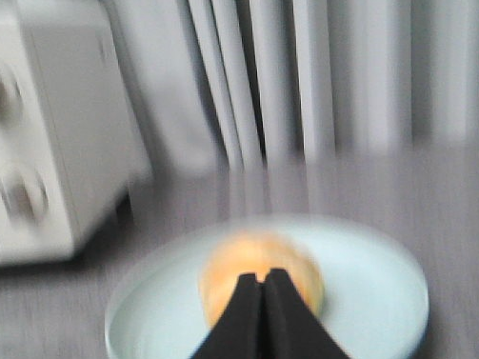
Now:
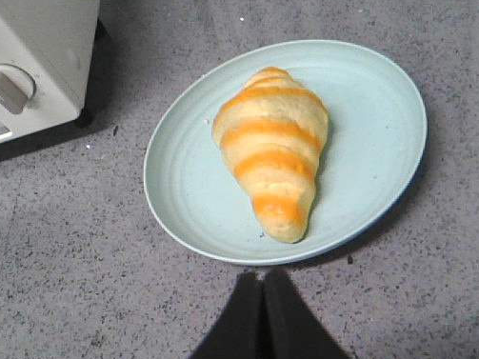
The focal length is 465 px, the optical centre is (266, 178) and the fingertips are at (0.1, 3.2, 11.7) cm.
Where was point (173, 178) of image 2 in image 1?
[142, 329]
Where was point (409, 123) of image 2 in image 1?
[410, 309]
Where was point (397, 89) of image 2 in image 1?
[400, 277]
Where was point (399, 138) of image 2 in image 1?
[397, 321]
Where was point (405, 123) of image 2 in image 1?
[405, 308]
